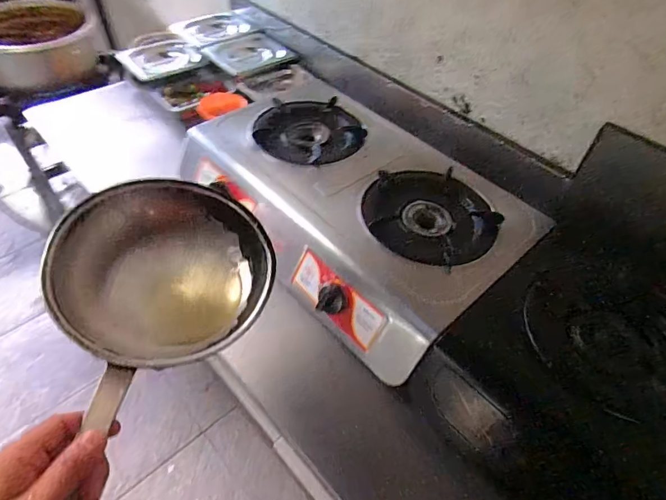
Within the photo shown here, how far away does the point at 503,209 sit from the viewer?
2.203 ft

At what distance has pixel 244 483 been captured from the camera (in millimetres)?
1252

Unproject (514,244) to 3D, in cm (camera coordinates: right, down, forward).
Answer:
(27.1, -0.8, 62.9)

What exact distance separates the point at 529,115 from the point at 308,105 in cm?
40.8

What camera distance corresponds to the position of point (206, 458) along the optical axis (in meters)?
1.31

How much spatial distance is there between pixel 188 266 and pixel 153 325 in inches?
3.00

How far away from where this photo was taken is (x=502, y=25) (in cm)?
70.3

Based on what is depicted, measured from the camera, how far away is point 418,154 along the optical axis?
2.461 ft

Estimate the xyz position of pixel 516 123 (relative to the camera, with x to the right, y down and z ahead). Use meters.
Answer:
(0.324, -0.223, 0.746)

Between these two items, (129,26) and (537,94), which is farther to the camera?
(129,26)

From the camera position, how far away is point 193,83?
1017 millimetres

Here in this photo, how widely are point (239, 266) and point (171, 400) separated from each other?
3.683ft

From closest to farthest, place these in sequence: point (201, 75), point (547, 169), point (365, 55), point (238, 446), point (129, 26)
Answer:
1. point (547, 169)
2. point (365, 55)
3. point (201, 75)
4. point (238, 446)
5. point (129, 26)

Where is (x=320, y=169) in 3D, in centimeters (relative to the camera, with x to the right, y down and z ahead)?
(-2.3, -14.3, 75.5)

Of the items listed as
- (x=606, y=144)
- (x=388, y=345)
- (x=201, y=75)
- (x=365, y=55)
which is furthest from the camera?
(x=201, y=75)

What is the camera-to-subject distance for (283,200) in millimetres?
683

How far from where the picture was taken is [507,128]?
0.76 metres

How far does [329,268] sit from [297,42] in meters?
0.66

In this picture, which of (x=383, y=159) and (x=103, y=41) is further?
(x=103, y=41)

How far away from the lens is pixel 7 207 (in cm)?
164.5

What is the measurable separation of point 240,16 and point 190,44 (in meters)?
0.16

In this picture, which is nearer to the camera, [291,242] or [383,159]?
[291,242]

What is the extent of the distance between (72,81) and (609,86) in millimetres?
1880
